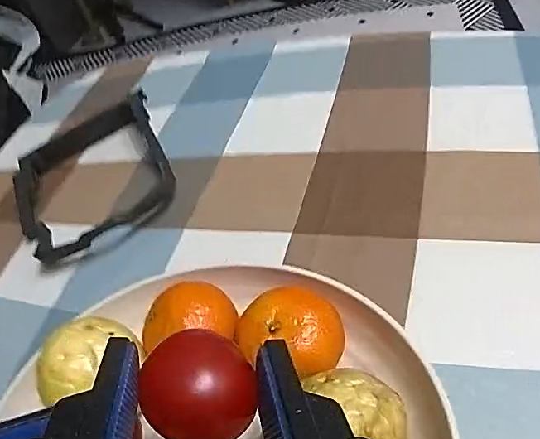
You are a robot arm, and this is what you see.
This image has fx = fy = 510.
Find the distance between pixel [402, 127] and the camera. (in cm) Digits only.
29.7

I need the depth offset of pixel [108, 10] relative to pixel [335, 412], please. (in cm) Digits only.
190.2

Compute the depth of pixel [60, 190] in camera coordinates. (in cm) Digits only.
35.8

